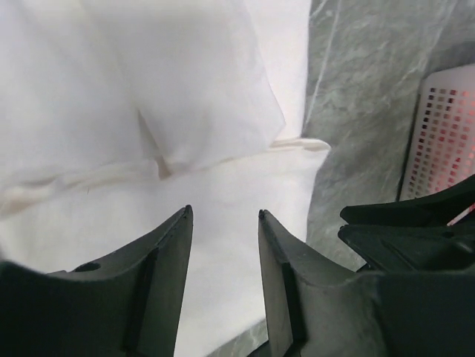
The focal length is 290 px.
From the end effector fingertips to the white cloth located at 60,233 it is 4.6 inches.
